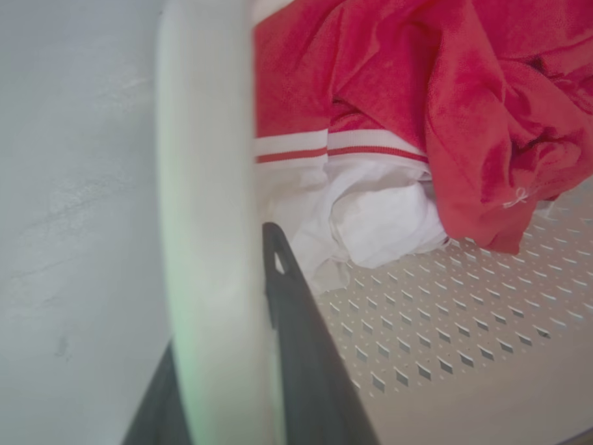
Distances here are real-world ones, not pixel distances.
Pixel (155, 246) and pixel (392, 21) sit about 7.8 inches from each other.
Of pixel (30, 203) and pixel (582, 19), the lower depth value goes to pixel (582, 19).
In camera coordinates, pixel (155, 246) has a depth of 8.6 inches.
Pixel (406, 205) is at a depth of 7.3 inches.
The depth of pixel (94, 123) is 7.2 inches.
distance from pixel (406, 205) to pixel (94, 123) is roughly 7.6 inches
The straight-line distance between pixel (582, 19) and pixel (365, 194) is 5.4 inches.
